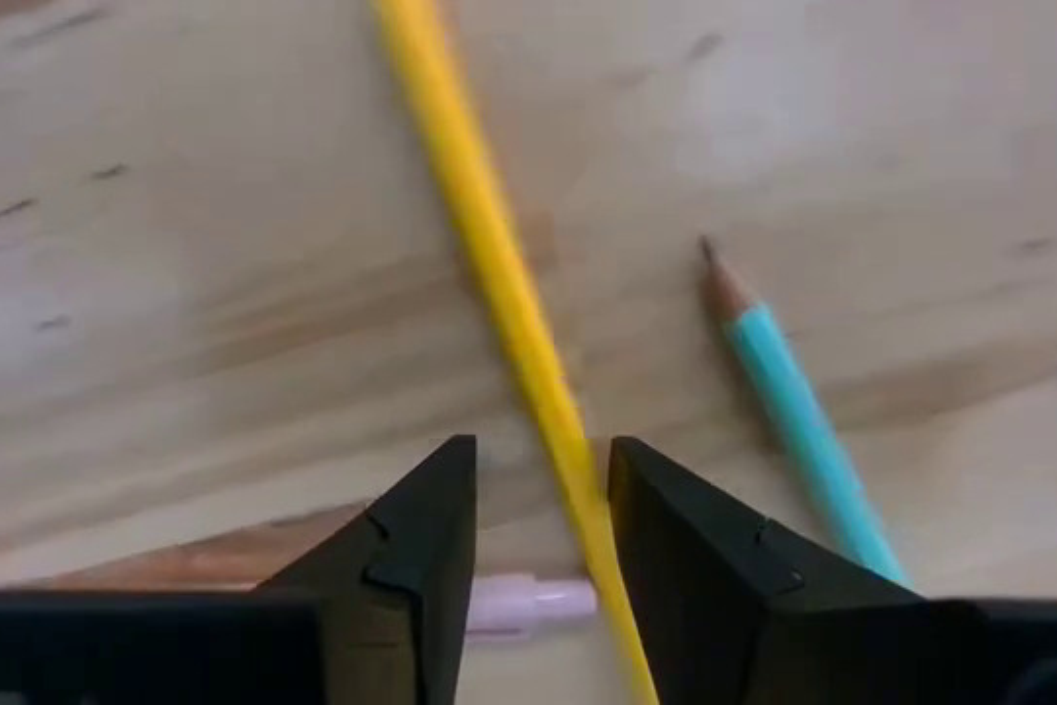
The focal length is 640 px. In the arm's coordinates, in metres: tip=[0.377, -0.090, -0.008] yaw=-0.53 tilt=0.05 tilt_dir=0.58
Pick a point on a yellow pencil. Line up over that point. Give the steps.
Yellow pencil: pixel (427, 71)
Where the gripper would land: (553, 465)
Error right in the image: about -0.020 m
Error up in the image: about 0.064 m
Image right, in the arm's axes = (cos(yaw), sin(yaw)) = (cos(-0.53), sin(-0.53)) = (0.863, -0.506)
Image up, in the arm's axes = (-sin(yaw), cos(yaw)) = (0.506, 0.863)
Move = error right * image right + error up * image up = -0.020 * (0.863, -0.506) + 0.064 * (0.506, 0.863) = (0.015, 0.065) m
Target = tip + move = (0.377, -0.090) + (0.015, 0.065) = (0.392, -0.025) m
Distance to move = sqrt(0.015^2 + 0.065^2) = 0.067 m
Already lined up (within 0.02 m)? 0.067 >= 0.02, so no
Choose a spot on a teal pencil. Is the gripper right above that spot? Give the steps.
Teal pencil: pixel (754, 333)
Where the gripper would land: (553, 465)
Error right in the image: about 0.031 m
Error up in the image: about 0.024 m
Image right, in the arm's axes = (cos(yaw), sin(yaw)) = (cos(-0.53), sin(-0.53)) = (0.863, -0.506)
Image up, in the arm's axes = (-sin(yaw), cos(yaw)) = (0.506, 0.863)
Move = error right * image right + error up * image up = 0.031 * (0.863, -0.506) + 0.024 * (0.506, 0.863) = (0.039, 0.005) m
Target = tip + move = (0.377, -0.090) + (0.039, 0.005) = (0.416, -0.085) m
Distance to move = sqrt(0.039^2 + 0.005^2) = 0.039 m
Lined up (within 0.02 m)? 0.039 >= 0.02, so no
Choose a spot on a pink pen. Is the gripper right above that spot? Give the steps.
Pink pen: pixel (519, 604)
Where the gripper would land: (553, 465)
Error right in the image: about -0.007 m
Error up in the image: about -0.028 m
Image right, in the arm's axes = (cos(yaw), sin(yaw)) = (cos(-0.53), sin(-0.53)) = (0.863, -0.506)
Image up, in the arm's axes = (-sin(yaw), cos(yaw)) = (0.506, 0.863)
Move = error right * image right + error up * image up = -0.007 * (0.863, -0.506) + (-0.028) * (0.506, 0.863) = (-0.020, -0.021) m
Target = tip + move = (0.377, -0.090) + (-0.020, -0.021) = (0.357, -0.111) m
Distance to move = sqrt((-0.020)^2 + (-0.021)^2) = 0.029 m
Lined up (within 0.02 m)? 0.029 >= 0.02, so no
